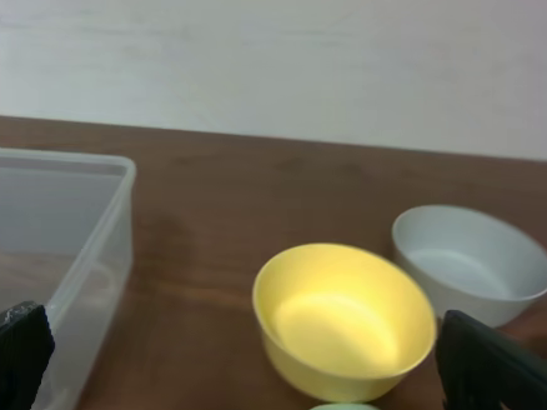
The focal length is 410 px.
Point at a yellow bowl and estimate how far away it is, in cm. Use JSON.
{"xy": [345, 314], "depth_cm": 31.7}
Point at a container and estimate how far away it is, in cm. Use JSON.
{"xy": [483, 270], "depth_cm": 36.8}
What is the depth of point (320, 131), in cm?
59.1
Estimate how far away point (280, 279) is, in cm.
31.1
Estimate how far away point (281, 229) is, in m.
0.414
